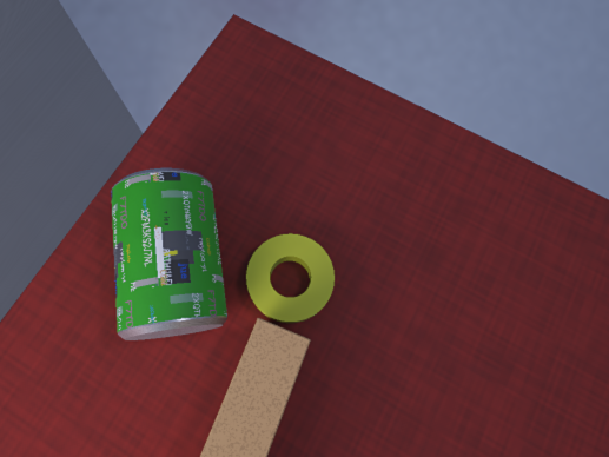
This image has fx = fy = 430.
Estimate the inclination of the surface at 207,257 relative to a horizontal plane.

58°

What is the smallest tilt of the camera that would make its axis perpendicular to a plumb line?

74°

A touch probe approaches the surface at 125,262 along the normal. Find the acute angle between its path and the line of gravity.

37°

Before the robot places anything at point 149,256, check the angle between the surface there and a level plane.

7°

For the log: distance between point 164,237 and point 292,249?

0.10 meters

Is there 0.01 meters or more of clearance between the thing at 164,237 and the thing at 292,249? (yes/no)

yes

